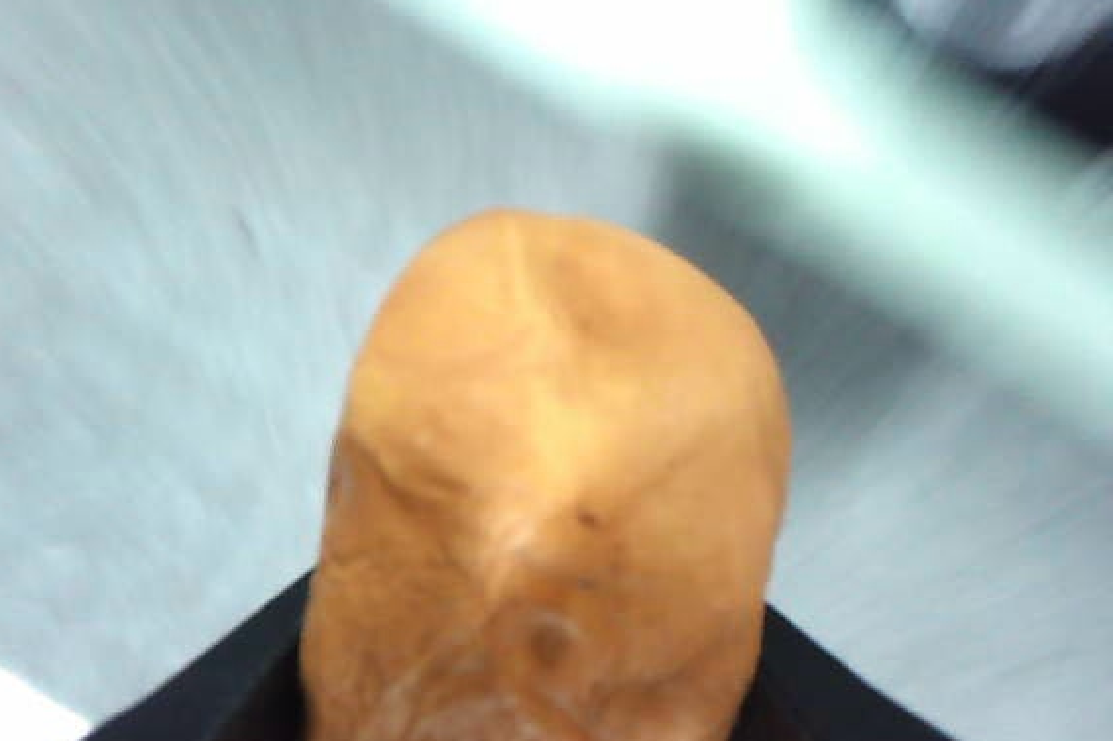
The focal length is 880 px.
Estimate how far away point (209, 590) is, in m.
0.234
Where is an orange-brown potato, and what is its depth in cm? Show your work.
Pixel: (533, 622)
Edge pixels: (329, 514), (763, 588)
Apparent size = √((763 − 329)² + (588 − 514)²) = 440 px
Real size ≈ 4.4 cm
Depth = focal length × real size ÷ apparent size = 880 × 4.4 ÷ 440 = 8.8 cm
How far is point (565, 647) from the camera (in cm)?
8.0
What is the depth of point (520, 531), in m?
0.082
